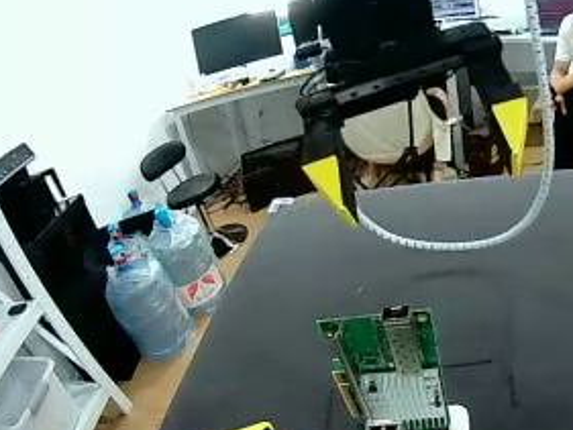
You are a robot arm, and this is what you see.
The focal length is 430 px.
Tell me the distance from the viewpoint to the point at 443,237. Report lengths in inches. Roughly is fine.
20
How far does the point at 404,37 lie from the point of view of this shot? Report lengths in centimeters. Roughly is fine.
25
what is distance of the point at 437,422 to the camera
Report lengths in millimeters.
253
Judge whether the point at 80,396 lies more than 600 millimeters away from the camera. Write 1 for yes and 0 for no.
1
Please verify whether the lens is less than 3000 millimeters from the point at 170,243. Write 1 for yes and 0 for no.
1
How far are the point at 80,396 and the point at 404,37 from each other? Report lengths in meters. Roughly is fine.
1.69
